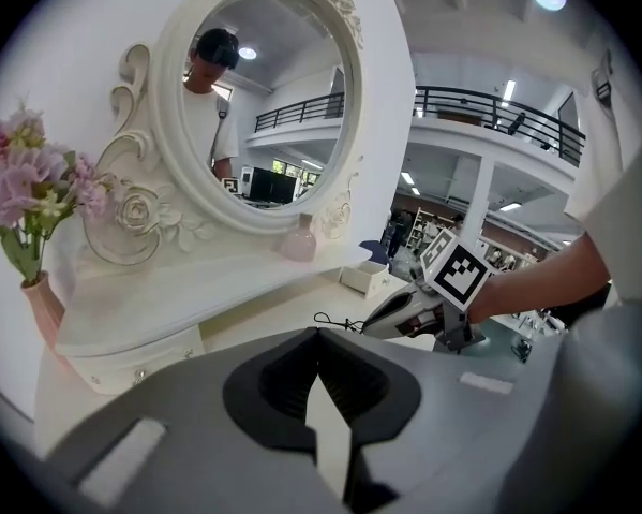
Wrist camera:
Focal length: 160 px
The scene depth at the spot at (x=338, y=159) is 45cm.
Of the spot at (x=378, y=145) and the spot at (x=286, y=232), the one with the larger depth is the spot at (x=378, y=145).
By my estimate, the spot at (x=310, y=313) is 35cm from the camera.
The estimated depth of the spot at (x=244, y=255) from the camera is 32cm.
Looking at the spot at (x=436, y=146) and the spot at (x=354, y=363), the one further back is the spot at (x=436, y=146).
